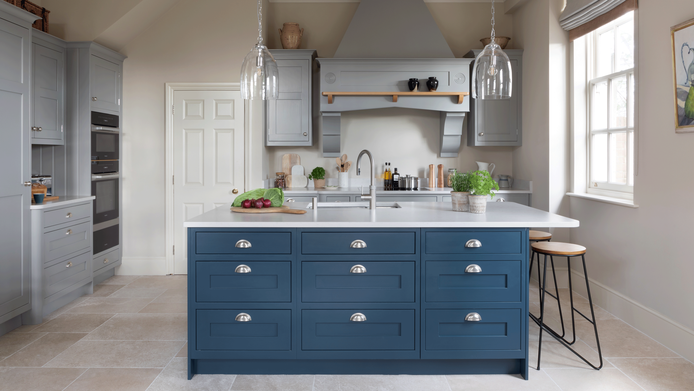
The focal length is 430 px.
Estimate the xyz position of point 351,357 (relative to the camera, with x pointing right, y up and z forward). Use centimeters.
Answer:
(2, -92, 244)

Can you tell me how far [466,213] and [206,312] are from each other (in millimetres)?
1647

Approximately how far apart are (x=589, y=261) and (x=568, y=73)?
1.77m

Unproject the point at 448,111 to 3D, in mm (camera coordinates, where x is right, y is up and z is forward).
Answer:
(1099, 913, 4664)

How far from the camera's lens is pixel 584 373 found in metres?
2.50

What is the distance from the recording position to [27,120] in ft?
10.2

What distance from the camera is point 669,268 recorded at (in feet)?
9.37

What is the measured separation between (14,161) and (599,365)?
406cm

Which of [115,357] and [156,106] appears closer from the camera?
[115,357]

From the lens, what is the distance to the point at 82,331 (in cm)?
312

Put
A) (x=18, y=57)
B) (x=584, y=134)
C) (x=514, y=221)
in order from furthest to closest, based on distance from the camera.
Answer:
(x=584, y=134) → (x=18, y=57) → (x=514, y=221)

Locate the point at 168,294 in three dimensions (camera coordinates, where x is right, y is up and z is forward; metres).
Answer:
(-1.66, -0.92, 4.00)

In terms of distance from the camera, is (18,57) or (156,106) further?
(156,106)

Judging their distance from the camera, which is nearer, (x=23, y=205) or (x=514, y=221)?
(x=514, y=221)

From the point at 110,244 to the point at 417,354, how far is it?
3473 millimetres

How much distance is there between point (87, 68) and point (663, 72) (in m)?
4.67

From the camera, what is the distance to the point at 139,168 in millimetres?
4691

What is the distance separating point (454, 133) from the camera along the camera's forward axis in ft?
16.1

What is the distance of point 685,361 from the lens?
104 inches

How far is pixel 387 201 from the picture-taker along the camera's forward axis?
4.60m

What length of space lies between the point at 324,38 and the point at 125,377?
158 inches

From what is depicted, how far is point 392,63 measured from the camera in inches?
179

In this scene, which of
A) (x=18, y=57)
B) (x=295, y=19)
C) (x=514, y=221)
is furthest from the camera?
(x=295, y=19)
